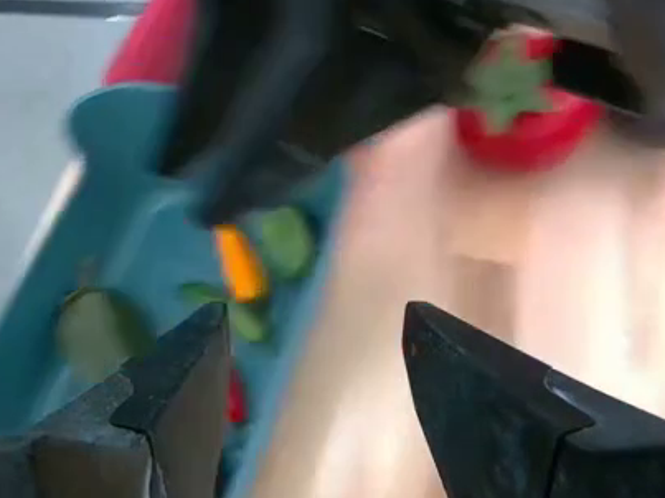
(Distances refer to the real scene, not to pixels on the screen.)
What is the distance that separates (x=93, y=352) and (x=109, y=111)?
0.380ft

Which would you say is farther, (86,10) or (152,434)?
(86,10)

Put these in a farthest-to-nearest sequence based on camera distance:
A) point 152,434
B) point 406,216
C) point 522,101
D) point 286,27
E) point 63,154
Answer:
point 63,154 → point 406,216 → point 522,101 → point 286,27 → point 152,434

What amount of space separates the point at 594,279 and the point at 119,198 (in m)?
0.24

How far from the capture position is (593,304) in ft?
0.87

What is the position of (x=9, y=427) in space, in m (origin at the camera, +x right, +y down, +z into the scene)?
(-0.156, 0.087, 0.241)

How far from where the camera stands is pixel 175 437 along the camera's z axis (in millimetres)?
66

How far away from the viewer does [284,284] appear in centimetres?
27.7

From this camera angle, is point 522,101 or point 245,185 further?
point 522,101

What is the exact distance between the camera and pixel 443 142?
0.31m

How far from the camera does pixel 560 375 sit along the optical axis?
0.256ft

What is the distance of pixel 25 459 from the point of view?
0.03m

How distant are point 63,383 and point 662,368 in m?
0.28

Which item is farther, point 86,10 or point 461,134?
point 86,10

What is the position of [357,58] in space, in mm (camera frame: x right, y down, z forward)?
(6, -47, 131)

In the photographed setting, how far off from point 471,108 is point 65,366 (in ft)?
0.78

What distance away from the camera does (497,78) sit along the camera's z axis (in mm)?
251

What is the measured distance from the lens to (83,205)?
26.0 centimetres

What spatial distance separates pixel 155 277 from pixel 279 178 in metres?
0.17

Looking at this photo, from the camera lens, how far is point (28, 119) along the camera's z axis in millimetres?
1393

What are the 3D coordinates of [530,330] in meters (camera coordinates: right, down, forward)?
(0.091, 0.038, 0.263)

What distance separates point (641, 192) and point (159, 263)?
25.3cm

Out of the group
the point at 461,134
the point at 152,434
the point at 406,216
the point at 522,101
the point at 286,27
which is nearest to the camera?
the point at 152,434
